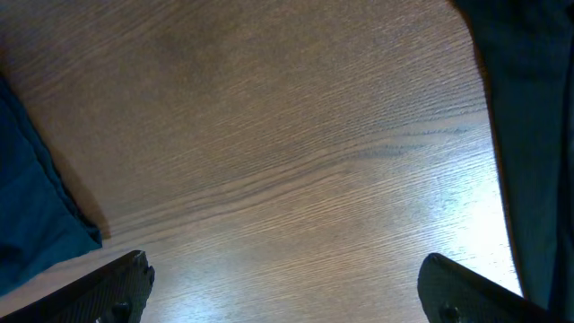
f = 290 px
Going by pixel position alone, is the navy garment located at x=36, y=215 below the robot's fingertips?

No.

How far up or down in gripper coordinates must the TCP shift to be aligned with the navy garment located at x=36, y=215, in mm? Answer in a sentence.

The up/down offset of the navy garment located at x=36, y=215 from the tool axis, in the gripper's frame, is 115 mm down.

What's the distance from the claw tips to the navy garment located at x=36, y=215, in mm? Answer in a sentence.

The distance from the fingertips to the navy garment located at x=36, y=215 is 352 mm.

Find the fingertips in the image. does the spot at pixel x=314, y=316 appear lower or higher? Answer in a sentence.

The spot at pixel x=314, y=316 is lower in the image.

